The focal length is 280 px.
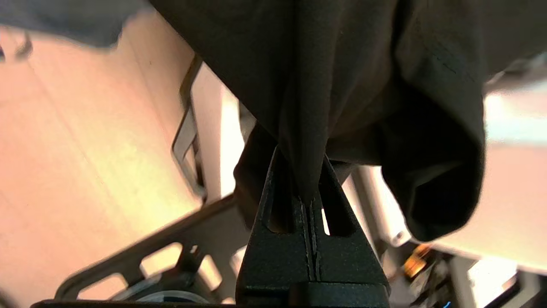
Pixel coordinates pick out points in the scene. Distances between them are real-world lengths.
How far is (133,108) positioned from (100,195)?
237 millimetres

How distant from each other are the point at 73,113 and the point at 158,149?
19.2 centimetres

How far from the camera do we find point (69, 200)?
66.6 cm

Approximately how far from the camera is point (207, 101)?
49.0 centimetres

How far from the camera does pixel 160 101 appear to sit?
0.665 m

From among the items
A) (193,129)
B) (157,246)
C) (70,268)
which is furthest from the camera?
(70,268)

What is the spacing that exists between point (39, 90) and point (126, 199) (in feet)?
1.002

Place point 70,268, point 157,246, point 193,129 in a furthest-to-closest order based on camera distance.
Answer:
1. point 70,268
2. point 193,129
3. point 157,246

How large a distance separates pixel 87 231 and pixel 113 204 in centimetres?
9.4

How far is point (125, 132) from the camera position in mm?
660

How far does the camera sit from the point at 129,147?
26.57 inches

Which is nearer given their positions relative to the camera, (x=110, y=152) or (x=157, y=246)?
(x=157, y=246)

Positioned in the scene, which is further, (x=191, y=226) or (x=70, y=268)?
(x=70, y=268)

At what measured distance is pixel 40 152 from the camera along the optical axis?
0.608 metres

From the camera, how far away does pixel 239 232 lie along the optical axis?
254 mm

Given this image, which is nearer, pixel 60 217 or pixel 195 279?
pixel 195 279

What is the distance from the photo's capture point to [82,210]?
0.684 meters

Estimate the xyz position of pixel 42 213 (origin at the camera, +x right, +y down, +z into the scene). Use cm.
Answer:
(-54.8, 13.1, 65.3)

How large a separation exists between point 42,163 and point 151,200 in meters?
0.251

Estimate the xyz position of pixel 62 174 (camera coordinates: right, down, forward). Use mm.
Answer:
(-491, 38, 640)

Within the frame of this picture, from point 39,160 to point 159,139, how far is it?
25.5cm

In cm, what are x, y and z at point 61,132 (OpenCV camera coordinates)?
(-47.0, -5.6, 61.0)

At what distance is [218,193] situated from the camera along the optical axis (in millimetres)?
589
